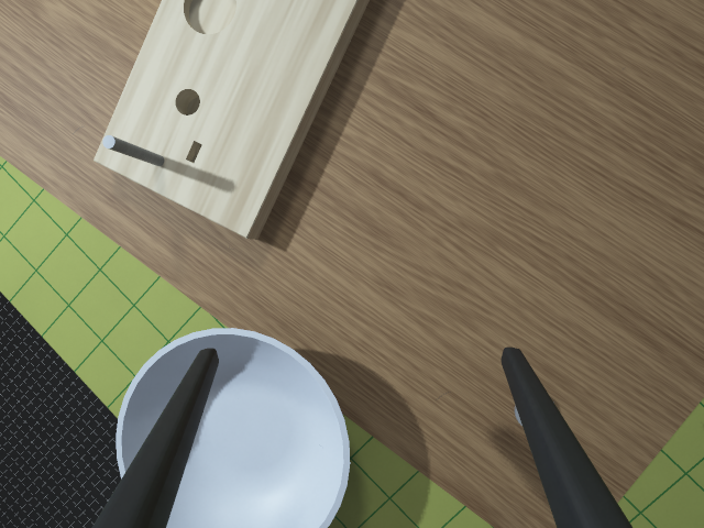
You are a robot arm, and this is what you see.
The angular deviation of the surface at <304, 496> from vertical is 45 deg.
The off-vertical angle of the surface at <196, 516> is 39 deg.
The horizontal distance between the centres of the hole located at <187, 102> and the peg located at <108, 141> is 0.033 m.
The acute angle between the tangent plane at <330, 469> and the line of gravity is 37 deg.
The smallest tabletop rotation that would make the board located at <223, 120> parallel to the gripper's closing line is 63 deg.
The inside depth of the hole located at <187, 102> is 0.012 m.
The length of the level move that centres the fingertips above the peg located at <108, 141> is 0.138 m.
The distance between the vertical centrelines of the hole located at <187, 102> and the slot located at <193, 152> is 0.025 m.
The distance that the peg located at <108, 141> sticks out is 0.038 m.
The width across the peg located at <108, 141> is 0.006 m.
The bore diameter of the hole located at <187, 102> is 0.013 m.
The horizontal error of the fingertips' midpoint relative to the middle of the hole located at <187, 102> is 0.146 m.
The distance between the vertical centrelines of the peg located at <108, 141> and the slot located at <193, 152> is 0.019 m.
